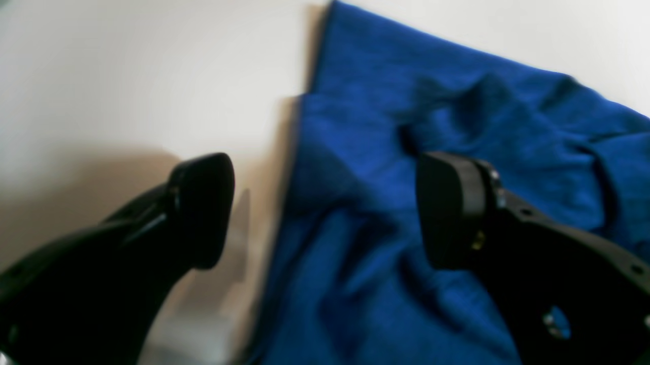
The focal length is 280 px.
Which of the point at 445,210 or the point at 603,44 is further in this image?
the point at 603,44

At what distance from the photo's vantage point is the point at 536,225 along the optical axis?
6.0cm

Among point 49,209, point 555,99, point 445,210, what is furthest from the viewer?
point 555,99

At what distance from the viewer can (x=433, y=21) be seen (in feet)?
0.598

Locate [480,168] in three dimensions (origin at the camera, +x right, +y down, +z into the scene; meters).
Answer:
(0.042, -0.005, 0.076)

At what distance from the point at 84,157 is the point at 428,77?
0.197 meters

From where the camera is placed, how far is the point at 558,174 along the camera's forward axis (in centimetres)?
17.5

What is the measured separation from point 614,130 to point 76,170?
32.7cm

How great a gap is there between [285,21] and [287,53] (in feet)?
0.066

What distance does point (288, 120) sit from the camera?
15.5cm

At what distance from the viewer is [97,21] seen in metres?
0.143

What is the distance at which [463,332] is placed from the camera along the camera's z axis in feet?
0.506

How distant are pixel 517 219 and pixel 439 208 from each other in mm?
22

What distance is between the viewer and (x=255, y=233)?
0.144 metres

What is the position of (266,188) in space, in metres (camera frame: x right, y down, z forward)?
(-0.034, 0.002, 0.148)

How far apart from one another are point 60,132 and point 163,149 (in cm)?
4.8

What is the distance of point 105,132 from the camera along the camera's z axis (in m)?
0.137

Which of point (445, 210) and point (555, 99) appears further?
point (555, 99)

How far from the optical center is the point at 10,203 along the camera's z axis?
126 mm

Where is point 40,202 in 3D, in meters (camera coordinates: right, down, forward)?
(-0.137, 0.008, 0.128)

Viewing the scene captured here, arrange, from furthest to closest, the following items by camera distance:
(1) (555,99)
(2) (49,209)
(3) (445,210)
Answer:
(1) (555,99)
(2) (49,209)
(3) (445,210)

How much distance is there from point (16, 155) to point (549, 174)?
0.293 meters

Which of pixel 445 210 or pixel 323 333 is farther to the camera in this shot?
pixel 323 333
